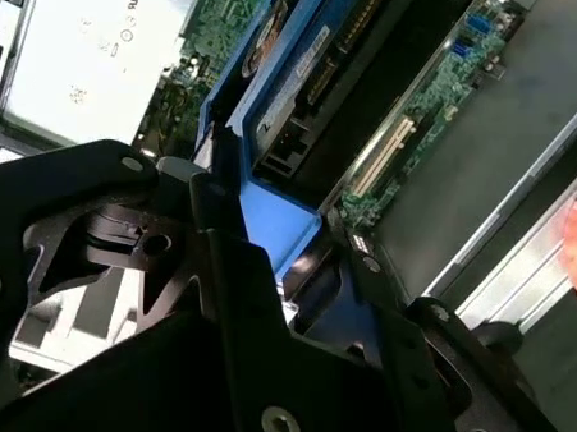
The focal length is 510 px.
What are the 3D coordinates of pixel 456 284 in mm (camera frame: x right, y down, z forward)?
(118, 49, 371)

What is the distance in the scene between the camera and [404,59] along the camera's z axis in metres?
0.125

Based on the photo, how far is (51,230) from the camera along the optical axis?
0.084 meters

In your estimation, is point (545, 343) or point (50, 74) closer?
point (50, 74)

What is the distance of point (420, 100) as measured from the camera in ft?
1.513

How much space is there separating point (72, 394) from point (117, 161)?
2.10 inches

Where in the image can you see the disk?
[266,37]

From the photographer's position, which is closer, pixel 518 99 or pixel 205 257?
pixel 205 257

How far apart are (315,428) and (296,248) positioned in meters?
0.072

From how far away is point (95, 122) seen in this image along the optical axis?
29.4 centimetres

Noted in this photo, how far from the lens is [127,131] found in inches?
11.80

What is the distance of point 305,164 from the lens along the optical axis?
0.448ft

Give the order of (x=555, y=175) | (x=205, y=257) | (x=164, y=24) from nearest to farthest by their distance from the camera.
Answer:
(x=205, y=257)
(x=164, y=24)
(x=555, y=175)

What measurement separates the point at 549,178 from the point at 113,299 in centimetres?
35.4

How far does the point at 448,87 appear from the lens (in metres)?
0.458

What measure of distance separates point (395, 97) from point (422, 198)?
0.339 m

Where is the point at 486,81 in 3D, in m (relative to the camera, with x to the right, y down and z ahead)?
(0.170, -0.117, 0.454)

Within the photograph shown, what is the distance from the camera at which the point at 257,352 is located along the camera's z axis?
0.246 ft
